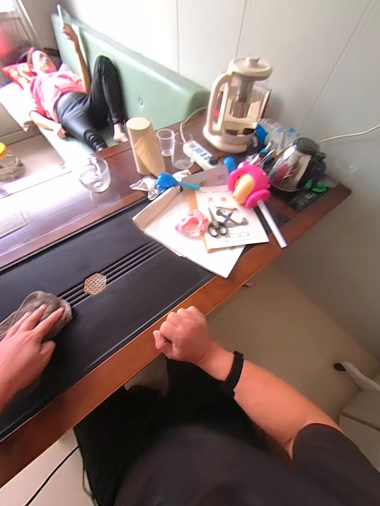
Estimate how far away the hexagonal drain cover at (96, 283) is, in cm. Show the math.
Edges: (83, 284), (106, 284)
Real span across the line of sight ≈ 6.1 cm
Apparent span = 106 − 83 = 23 px
Focal length ≈ 170 px
Distance from the camera = focal length × real span / apparent span = 170 × 6.1 / 23 = 45.1 cm
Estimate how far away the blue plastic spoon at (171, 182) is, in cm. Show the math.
Edges: (159, 175), (198, 190)
Real span across the line of sight ≈ 14.7 cm
Apparent span = √((198 − 159)² + (190 − 175)²) = 42 px
Distance from the camera = focal length × real span / apparent span = 170 × 14.7 / 42 = 59.5 cm
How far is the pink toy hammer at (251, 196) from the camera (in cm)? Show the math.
Edges: (227, 182), (287, 244)
Real span across the line of sight ≈ 27.7 cm
Apparent span = √((287 − 227)² + (244 − 182)²) = 86 px
Distance from the camera = focal length × real span / apparent span = 170 × 27.7 / 86 = 54.8 cm
